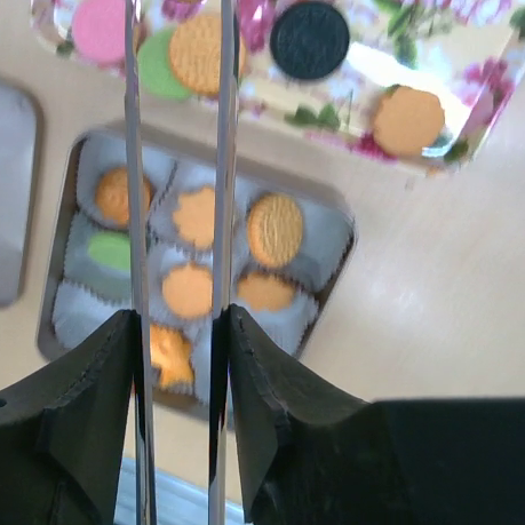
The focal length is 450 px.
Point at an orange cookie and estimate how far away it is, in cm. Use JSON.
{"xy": [193, 50], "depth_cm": 26.8}
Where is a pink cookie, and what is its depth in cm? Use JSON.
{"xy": [100, 16], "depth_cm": 28.1}
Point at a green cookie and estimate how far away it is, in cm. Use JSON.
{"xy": [158, 79], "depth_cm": 27.7}
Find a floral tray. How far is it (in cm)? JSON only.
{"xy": [461, 41], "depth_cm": 26.4}
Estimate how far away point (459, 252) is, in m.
0.312
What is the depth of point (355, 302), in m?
0.339
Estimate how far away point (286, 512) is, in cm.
6.0
